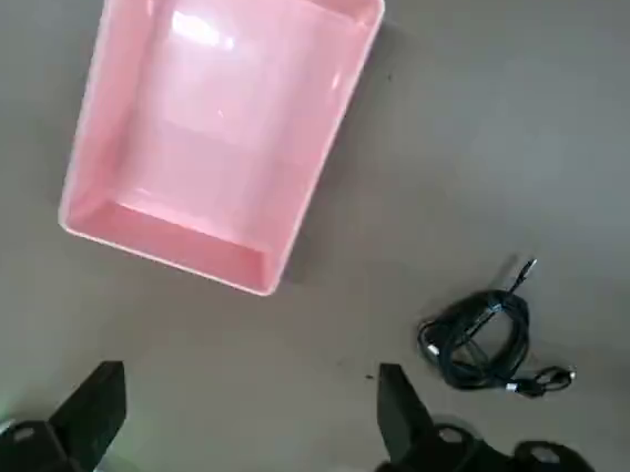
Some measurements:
would 60 cm of forward travel leave the gripper short of the pink box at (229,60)
no
Compared with the jaws, is the pink box on the left or the right?
left
vertical offset, wrist-cam image, gripper line to the pink box
A rough figure will do.
20 cm up
